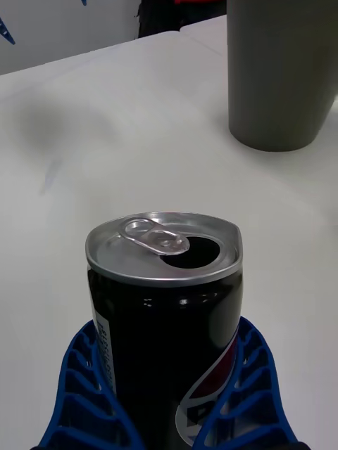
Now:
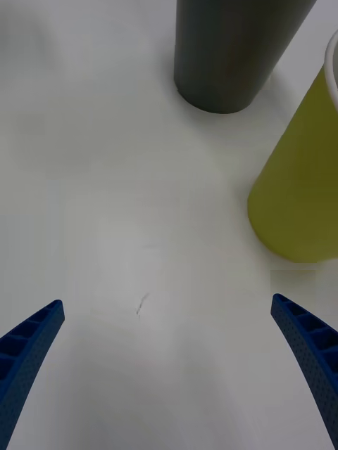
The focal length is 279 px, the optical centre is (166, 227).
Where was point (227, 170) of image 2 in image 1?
[316, 203]
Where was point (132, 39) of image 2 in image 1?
[182, 110]
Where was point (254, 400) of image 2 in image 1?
out of view
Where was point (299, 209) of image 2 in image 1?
out of view
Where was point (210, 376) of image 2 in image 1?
out of view
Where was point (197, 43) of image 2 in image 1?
[257, 85]
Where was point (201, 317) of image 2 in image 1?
out of view
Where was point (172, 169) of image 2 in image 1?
[253, 211]
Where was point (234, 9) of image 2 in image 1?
[295, 39]
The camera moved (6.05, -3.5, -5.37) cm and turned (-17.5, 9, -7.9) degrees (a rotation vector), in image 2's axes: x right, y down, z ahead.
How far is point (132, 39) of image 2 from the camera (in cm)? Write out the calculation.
In image 1: (182, 110)
Lens distortion: too large to triangulate
Estimated depth ≈ 51.5 cm
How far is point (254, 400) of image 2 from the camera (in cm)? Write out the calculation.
In image 1: out of view, so can't triangulate
Estimated depth ≈ 32.1 cm
